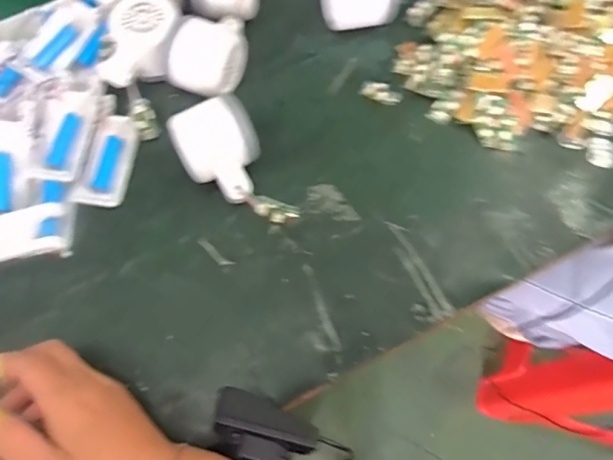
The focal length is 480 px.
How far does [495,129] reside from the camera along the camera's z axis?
43.3 centimetres

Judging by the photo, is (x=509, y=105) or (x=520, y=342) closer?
(x=509, y=105)

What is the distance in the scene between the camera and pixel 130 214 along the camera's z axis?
15.49 inches

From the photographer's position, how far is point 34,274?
14.61 inches

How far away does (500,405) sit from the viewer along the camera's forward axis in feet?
3.272

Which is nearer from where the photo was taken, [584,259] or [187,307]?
[187,307]

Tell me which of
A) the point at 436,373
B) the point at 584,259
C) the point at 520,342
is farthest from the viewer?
the point at 436,373

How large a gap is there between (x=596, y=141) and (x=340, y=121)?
22.0 centimetres

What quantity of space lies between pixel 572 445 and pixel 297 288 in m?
0.902

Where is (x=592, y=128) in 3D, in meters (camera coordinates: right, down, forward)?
(0.247, -0.088, 0.443)

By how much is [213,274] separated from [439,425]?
0.856 m

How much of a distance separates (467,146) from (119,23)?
323 millimetres

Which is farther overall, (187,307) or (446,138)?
(446,138)

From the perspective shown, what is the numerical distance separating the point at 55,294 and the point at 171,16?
250mm

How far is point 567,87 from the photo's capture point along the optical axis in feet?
1.433

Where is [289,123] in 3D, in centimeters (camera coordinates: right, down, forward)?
(-1.6, -9.5, 43.1)

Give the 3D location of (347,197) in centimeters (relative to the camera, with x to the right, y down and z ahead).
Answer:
(3.4, -2.8, 41.2)

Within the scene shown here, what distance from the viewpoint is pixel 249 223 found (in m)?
0.397

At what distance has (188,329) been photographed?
1.200 feet

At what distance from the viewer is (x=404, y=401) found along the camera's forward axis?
1081mm

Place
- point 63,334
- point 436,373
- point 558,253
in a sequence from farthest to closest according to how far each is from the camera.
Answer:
point 436,373 > point 558,253 > point 63,334

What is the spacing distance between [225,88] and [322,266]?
0.183 m

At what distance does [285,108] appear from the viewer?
435 millimetres
